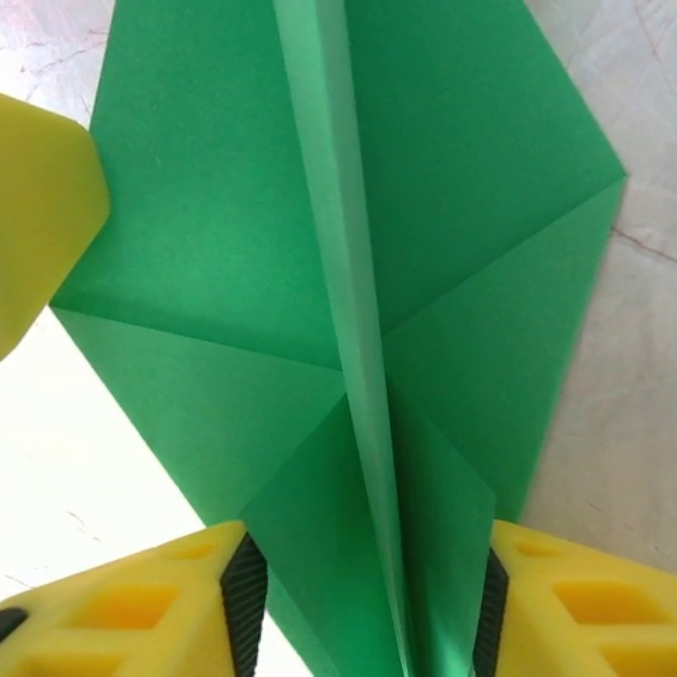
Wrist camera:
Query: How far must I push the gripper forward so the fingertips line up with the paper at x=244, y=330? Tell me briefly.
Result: Something like 18 mm.
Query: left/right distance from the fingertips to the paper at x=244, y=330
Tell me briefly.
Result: Maybe 20 mm to the left.
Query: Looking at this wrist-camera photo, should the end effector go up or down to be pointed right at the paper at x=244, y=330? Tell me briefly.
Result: Up from the camera's view.
